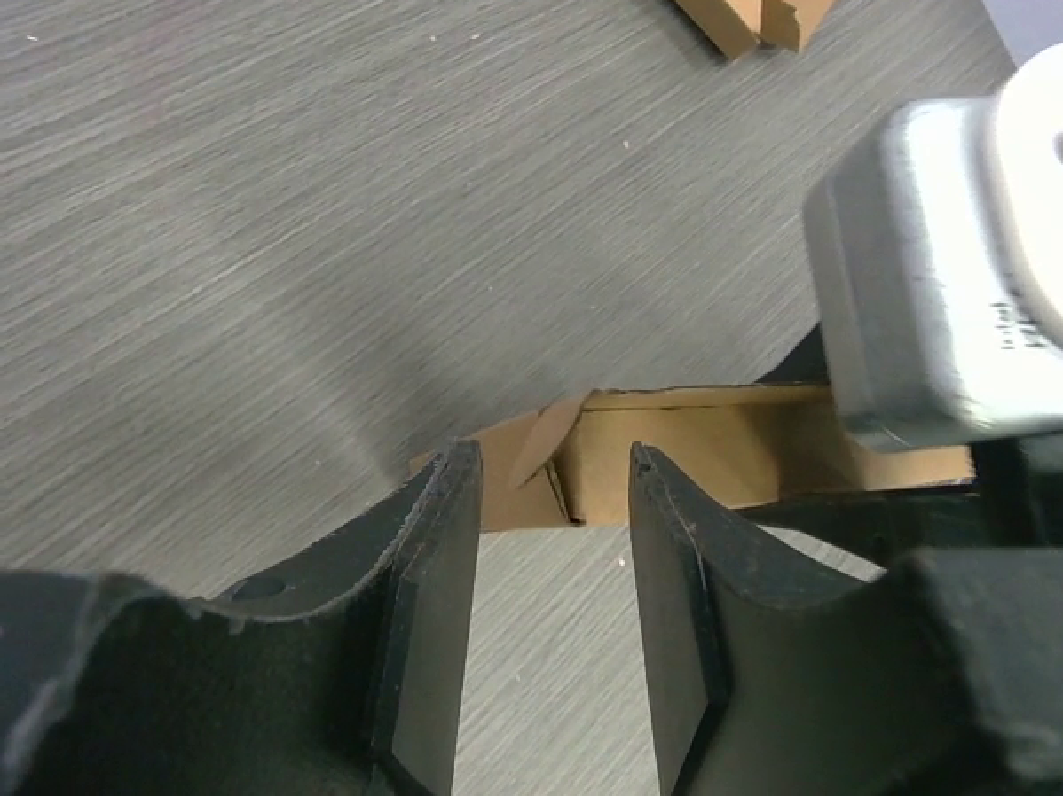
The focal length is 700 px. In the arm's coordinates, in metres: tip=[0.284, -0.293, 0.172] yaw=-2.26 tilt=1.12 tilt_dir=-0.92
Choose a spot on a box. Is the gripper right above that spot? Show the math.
Box: pixel (739, 2)
Spot straight below the gripper: (394, 485)
Gap right in the picture ≈ 0.158 m
Gap up in the picture ≈ 0.250 m
Picture right, in the arm's axes = (cos(yaw), sin(yaw)) = (cos(-2.26), sin(-2.26)) = (-0.636, -0.772)
Picture up, in the arm's axes = (-sin(yaw), cos(yaw)) = (0.772, -0.636)
Move = gap right × picture right + gap up × picture up = 0.158 × (-0.636, -0.772) + 0.250 × (0.772, -0.636) = (0.093, -0.281) m
Goal = tip + move = (0.284, -0.293) + (0.093, -0.281) = (0.377, -0.574) m
Length of the move = √(0.093² + (-0.281)²) = 0.296 m
Lined up (within 0.02 m)? 0.296 ≥ 0.02, so no
